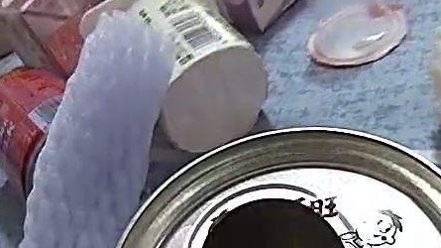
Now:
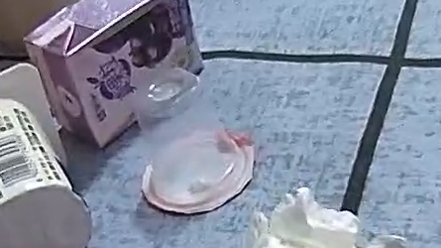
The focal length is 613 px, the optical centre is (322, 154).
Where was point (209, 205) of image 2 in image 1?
[374, 56]
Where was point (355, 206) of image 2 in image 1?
out of view
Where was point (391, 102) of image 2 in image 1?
out of view
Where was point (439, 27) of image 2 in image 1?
out of view
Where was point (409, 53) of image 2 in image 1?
out of view
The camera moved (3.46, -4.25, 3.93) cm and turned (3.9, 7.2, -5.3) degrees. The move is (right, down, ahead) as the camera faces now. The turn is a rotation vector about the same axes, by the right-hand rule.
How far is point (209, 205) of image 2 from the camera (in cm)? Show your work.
Same point in image 1: (374, 56)
Lens distortion: small
Corrected for the turn = (374, 56) rotated by (-3.9, -7.2, 5.3) degrees = (304, 100)
Disparity in y = 100 - 205 = -105 px
Pixels from centre = 100 - 154 = -54 px
Depth = (focal length * move down - pixels from centre * move ahead) / disparity = (613 * (-4.25) - (-54) * 3.93) / (-105) = (-2605.25 - (-212.22)) / (-105) = -2393.03 / (-105) = 22.8 cm
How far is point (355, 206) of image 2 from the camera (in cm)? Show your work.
Same point in image 1: out of view, so can't triangulate
Depth by eye ~ 21.3 cm
